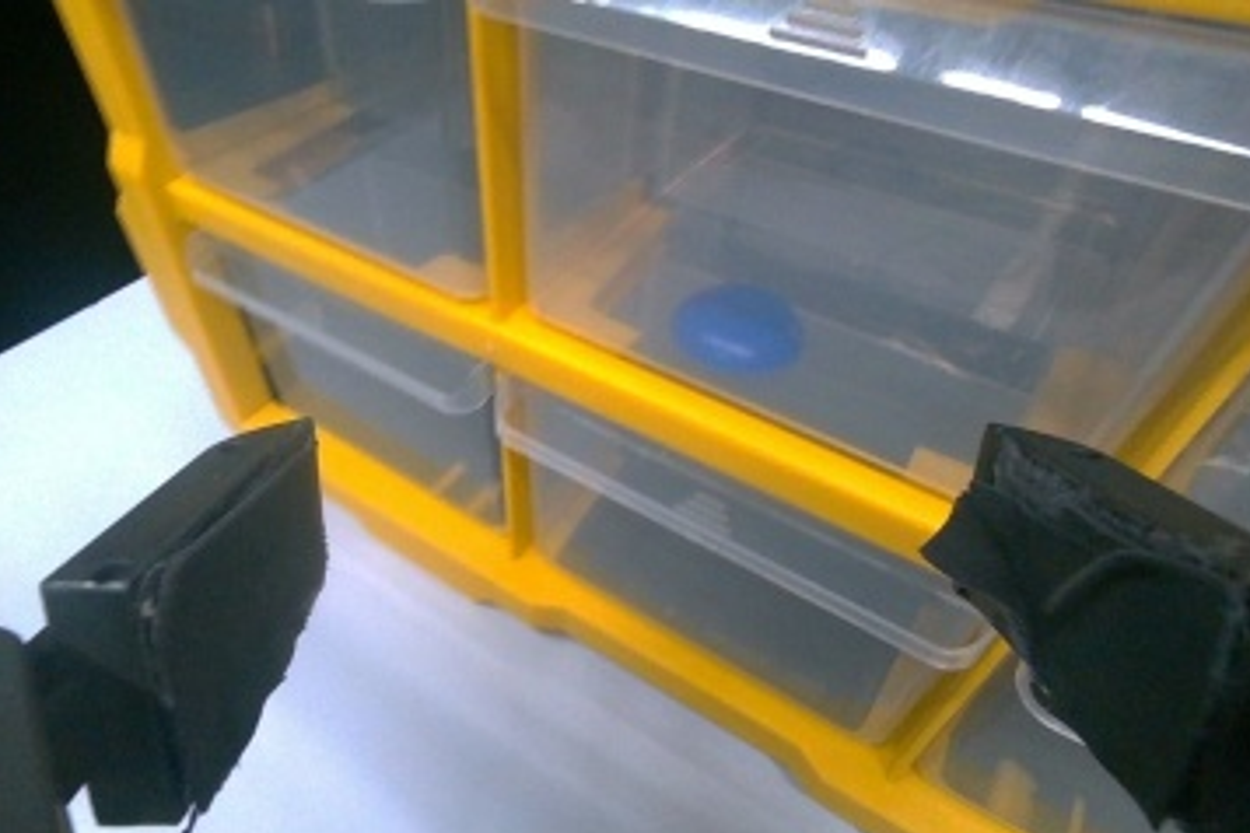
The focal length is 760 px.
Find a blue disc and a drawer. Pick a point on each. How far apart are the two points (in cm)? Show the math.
Blue disc: pixel (737, 327), depth ≈ 14.2 cm
Drawer: pixel (894, 638), depth ≈ 14.8 cm
Gap in the image plane ≈ 6.8 cm
Depth gap = 14.8 - 14.2 = 0.6 cm
Total distance = √(gap in the image plane² + depth gap²) = √(6.8² + 0.6²) = 6.8 cm
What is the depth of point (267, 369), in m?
0.279
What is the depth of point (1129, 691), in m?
0.068
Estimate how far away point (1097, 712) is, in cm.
7.2
